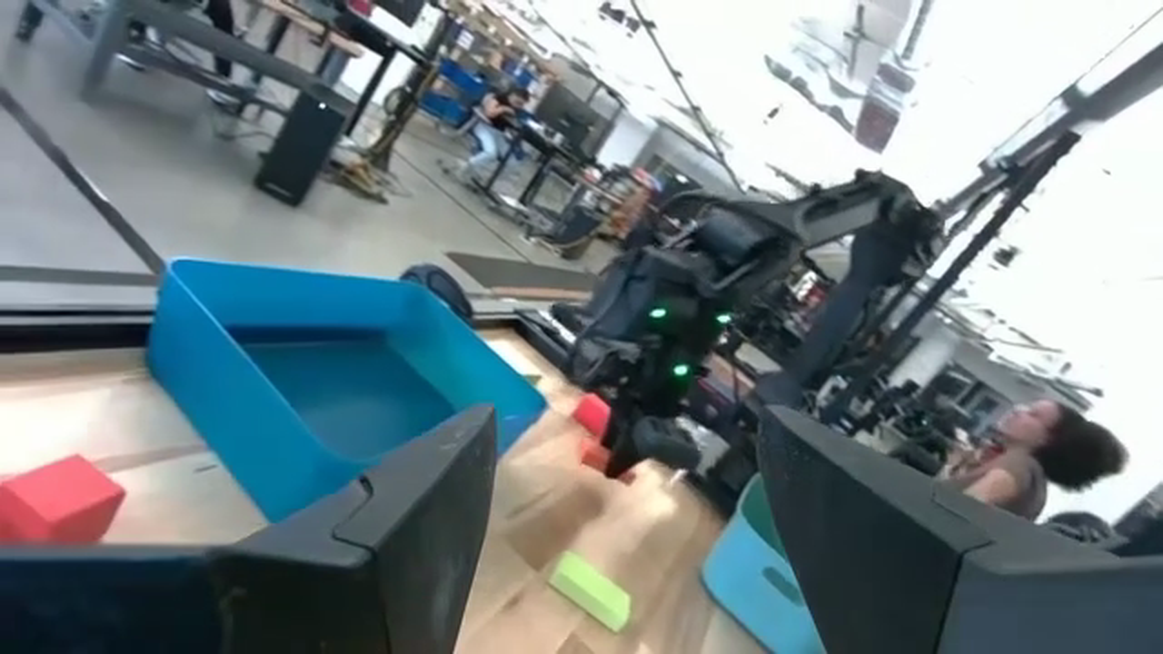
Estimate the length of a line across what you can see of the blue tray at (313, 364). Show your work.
Actual size: about 26.1 cm
Opposite edges: (159, 383), (535, 419)
Size in pixels = sqrt((535 - 159)^2 + (419 - 383)^2) = 378 px
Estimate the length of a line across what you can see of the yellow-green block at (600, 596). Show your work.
Actual size: about 6.2 cm
Opposite edges: (558, 565), (627, 617)
Size in pixels = sqrt((627 - 558)^2 + (617 - 565)^2) = 86 px
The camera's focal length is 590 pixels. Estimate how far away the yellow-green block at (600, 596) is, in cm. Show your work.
Distance from the camera = focal length * actual size / size in pixels = 590 * 6.2 / 86 = 42.5 cm
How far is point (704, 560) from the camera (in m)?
0.599
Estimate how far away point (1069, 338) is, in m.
3.648
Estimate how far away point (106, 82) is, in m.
3.064
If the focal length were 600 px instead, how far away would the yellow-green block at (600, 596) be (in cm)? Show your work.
Distance from the camera = focal length * actual size / size in pixels = 600 * 6.2 / 86 = 43.3 cm
